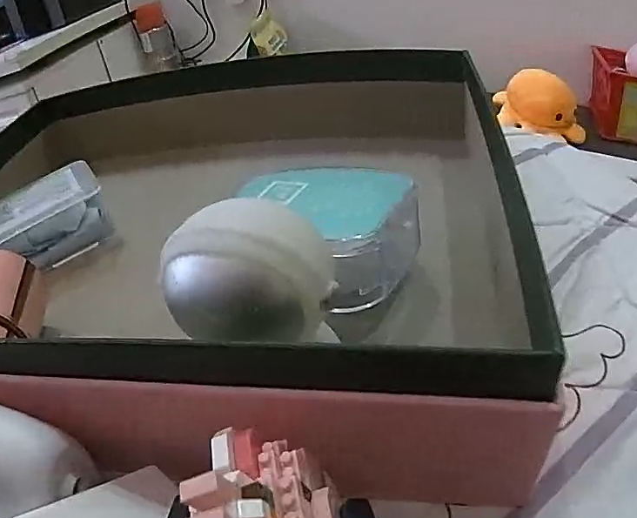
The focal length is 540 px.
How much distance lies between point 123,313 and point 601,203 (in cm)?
23.5

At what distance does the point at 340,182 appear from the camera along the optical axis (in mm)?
205

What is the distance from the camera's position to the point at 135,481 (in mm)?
131

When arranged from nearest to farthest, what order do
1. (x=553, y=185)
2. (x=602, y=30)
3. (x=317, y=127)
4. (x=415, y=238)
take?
(x=415, y=238), (x=553, y=185), (x=317, y=127), (x=602, y=30)

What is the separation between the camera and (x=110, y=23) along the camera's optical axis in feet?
3.895

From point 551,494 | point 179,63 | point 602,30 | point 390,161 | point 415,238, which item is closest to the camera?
point 551,494

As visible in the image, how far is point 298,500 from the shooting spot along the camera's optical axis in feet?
0.331

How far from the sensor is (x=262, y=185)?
0.214m

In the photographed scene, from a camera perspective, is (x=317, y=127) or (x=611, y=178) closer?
(x=611, y=178)

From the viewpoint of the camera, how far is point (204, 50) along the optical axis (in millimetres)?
1383

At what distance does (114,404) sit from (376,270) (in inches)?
3.59

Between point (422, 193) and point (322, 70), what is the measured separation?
0.324 feet

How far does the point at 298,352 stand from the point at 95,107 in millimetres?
289

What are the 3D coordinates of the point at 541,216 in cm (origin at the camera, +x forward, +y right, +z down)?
(24.2, 10.6, -2.4)

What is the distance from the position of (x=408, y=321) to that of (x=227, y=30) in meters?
1.335

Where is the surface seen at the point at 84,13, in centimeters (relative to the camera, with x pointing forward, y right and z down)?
(112.6, -53.4, -62.8)

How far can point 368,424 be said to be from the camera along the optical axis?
0.119 meters

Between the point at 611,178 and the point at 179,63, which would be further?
the point at 179,63

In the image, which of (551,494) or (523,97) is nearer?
(551,494)

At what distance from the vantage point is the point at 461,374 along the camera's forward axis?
108 millimetres

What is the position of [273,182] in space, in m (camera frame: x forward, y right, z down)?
(0.213, -0.017, -0.031)

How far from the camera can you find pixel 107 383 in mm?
125

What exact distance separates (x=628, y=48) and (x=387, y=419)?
4.372 feet
